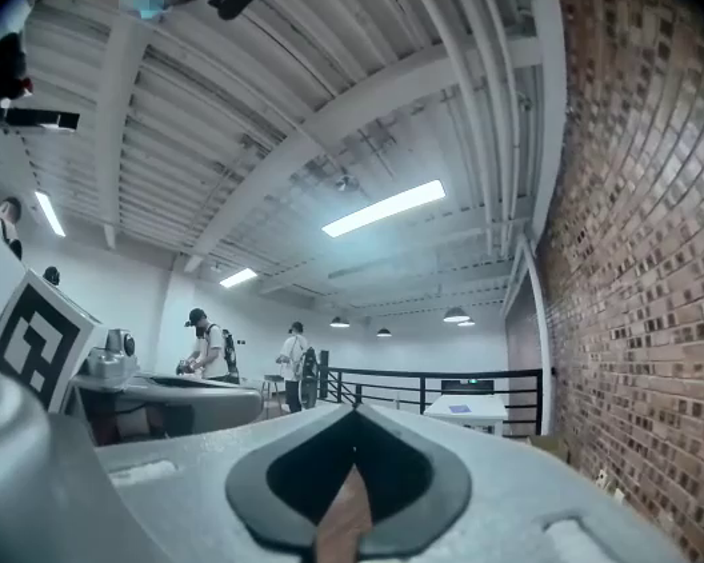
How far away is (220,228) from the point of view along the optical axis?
2.318 meters

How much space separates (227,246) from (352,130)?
3149 mm

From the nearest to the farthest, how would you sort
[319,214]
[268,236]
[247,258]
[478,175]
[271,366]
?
[478,175] → [319,214] → [268,236] → [247,258] → [271,366]

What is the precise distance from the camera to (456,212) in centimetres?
243.8

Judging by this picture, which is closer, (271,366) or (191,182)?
(191,182)

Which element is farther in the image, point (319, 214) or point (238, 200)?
point (319, 214)

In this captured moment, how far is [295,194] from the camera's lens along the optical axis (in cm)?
229.4

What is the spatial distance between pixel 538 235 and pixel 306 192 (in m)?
2.672

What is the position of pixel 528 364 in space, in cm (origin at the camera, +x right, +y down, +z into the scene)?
(311.2, 138.2, 265.4)

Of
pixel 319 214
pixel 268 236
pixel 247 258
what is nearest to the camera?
pixel 319 214

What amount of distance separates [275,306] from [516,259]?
5.397 m

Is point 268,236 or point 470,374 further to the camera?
point 268,236

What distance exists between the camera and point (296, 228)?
2.974 meters

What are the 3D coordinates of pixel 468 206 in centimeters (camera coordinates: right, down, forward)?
(146.9, -99.0, 231.8)

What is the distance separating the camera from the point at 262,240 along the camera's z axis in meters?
3.276

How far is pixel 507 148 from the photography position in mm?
1138

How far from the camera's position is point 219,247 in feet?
11.263

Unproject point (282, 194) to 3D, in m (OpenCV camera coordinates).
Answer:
(-0.826, -1.048, 2.282)

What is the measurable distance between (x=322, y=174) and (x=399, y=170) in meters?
0.795

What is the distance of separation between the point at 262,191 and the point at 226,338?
1.800m

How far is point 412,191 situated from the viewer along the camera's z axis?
1.454 meters

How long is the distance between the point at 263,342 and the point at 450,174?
202.08 inches

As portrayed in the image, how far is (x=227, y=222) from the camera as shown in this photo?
2.205 meters
